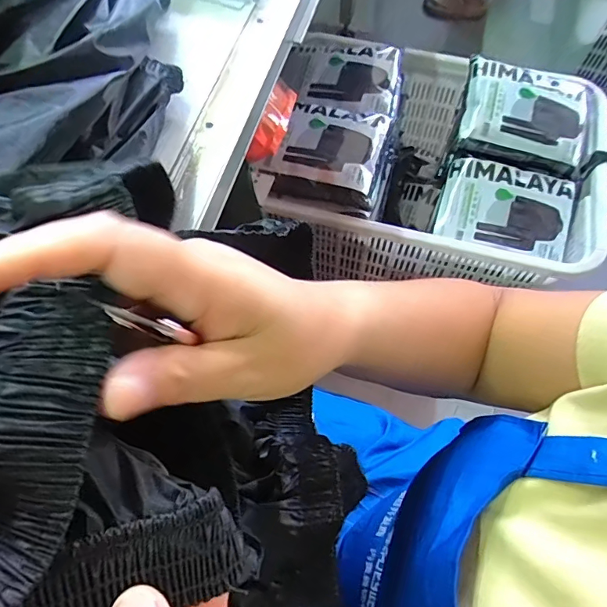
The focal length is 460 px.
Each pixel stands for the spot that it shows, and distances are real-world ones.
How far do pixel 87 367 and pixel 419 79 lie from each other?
150.7 cm

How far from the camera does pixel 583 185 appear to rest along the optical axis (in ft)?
3.737

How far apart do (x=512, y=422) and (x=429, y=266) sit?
0.885 metres

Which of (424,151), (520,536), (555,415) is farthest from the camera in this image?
(424,151)

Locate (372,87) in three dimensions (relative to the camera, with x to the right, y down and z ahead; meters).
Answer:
(0.178, -0.555, 1.185)

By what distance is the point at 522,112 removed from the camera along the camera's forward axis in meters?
1.159

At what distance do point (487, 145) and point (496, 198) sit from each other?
0.136 m

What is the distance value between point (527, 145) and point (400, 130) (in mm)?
523

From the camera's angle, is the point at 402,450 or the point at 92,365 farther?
the point at 402,450

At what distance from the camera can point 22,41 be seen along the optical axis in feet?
1.378

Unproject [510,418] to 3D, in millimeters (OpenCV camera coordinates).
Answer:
(137, 77, 306)

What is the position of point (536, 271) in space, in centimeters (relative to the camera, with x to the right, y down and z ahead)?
(50.2, -7.0, 99.2)

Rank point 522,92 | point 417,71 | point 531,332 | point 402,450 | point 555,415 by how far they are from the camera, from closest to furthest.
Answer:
1. point 555,415
2. point 531,332
3. point 402,450
4. point 522,92
5. point 417,71

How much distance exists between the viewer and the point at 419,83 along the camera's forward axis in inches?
55.65

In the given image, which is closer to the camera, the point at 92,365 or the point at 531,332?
the point at 92,365

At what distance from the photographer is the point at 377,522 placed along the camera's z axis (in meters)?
0.421

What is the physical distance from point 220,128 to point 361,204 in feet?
1.895

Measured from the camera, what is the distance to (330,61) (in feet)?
3.918

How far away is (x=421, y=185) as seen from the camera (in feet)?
4.418

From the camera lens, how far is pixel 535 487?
0.249 m

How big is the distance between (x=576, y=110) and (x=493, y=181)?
31.8cm

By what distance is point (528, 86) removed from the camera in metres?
1.190

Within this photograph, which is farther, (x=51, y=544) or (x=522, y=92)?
(x=522, y=92)
